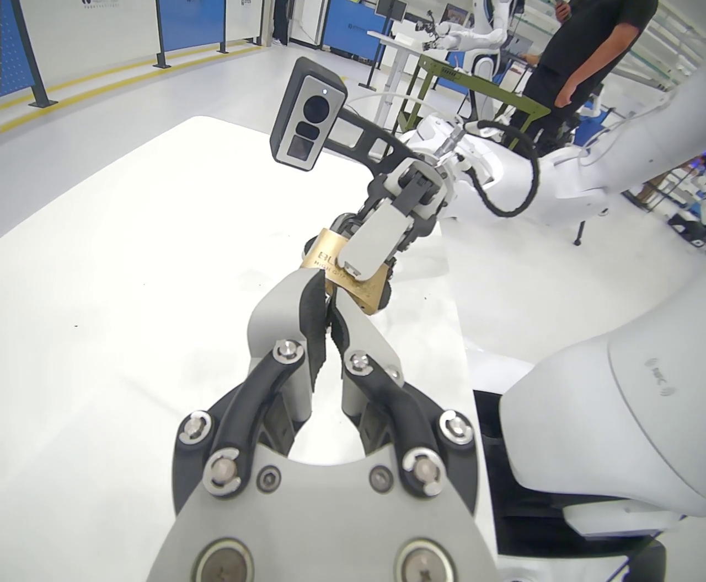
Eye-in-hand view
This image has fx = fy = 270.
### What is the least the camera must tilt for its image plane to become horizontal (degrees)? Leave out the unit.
44

